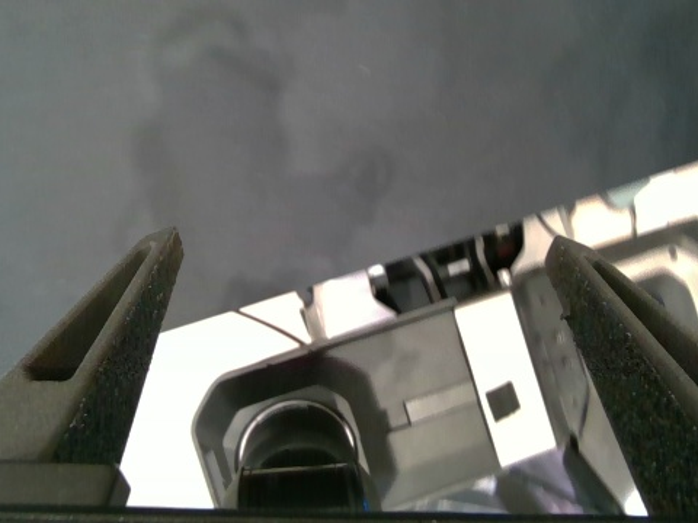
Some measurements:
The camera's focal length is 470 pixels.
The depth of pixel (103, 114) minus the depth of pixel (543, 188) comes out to -8.3 centimeters.
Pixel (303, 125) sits 26.7 centimeters from the camera.
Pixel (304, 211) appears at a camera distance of 28.7 centimeters.
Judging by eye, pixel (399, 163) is 29.1 centimeters from the camera.
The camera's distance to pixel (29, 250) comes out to 25.5 centimeters.
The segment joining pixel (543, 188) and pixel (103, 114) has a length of 27.2 centimeters.
